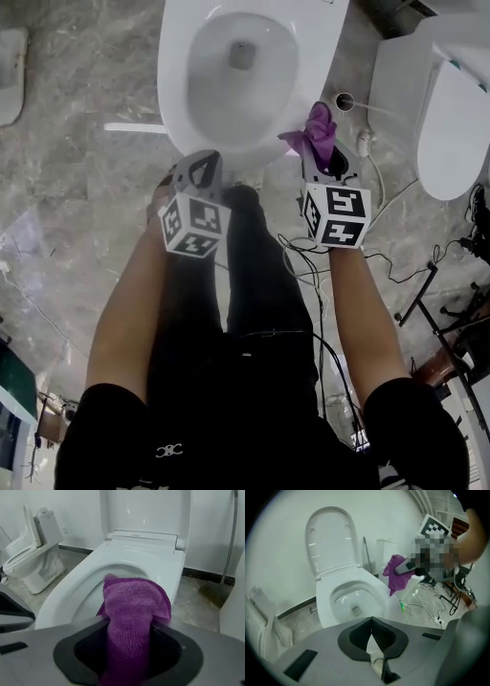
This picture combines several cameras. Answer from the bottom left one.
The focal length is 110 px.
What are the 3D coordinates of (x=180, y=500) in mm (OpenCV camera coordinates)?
(215, -309, 279)

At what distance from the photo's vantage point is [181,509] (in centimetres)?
29.7

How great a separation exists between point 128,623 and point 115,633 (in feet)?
0.043

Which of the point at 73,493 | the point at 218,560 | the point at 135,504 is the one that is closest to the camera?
the point at 135,504

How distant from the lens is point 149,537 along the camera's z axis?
400mm

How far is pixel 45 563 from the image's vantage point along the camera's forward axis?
41.84 inches

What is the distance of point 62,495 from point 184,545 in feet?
4.741

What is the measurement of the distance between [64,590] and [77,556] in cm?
130.0

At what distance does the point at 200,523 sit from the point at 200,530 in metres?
0.046

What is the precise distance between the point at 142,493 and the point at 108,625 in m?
0.480

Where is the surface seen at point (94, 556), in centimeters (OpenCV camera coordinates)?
(-12.5, -13.6, 44.9)

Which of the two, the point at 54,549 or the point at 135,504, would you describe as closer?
the point at 135,504

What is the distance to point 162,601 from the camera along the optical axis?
10.2cm

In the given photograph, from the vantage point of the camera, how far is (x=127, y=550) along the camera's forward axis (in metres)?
0.439

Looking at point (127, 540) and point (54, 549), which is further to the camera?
point (54, 549)

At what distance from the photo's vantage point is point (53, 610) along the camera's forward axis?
0.967ft

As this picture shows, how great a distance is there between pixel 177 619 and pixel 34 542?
1.372 metres

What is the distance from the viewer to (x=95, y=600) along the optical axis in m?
0.493

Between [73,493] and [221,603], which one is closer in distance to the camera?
[221,603]

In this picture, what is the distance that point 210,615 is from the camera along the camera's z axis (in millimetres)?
620

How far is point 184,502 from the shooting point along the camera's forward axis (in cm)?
27.6

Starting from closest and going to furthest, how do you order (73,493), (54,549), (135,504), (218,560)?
(135,504) < (218,560) < (73,493) < (54,549)

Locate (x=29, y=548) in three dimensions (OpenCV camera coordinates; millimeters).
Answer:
(-1016, -368, 905)
